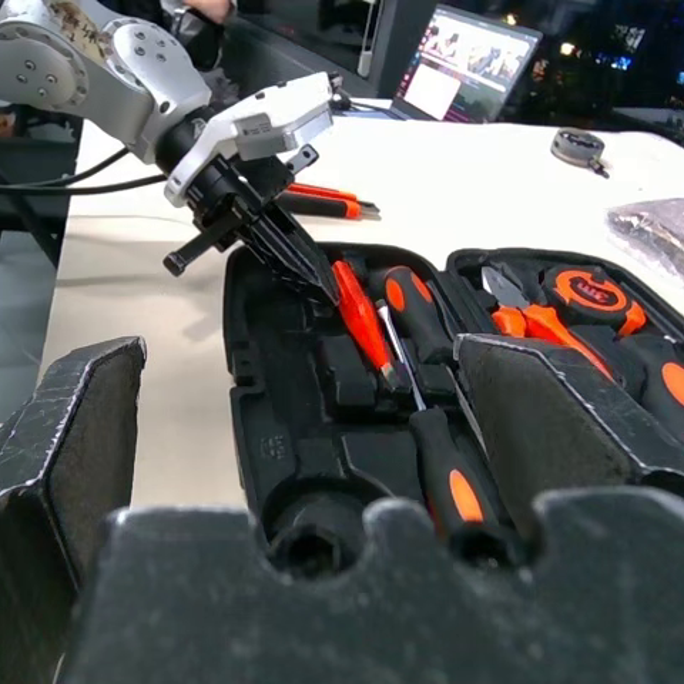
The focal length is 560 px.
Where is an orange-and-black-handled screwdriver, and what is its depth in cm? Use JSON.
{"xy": [586, 295], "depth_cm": 36.7}
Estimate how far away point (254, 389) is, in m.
0.282
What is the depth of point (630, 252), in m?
0.475
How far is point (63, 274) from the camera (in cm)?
37.9
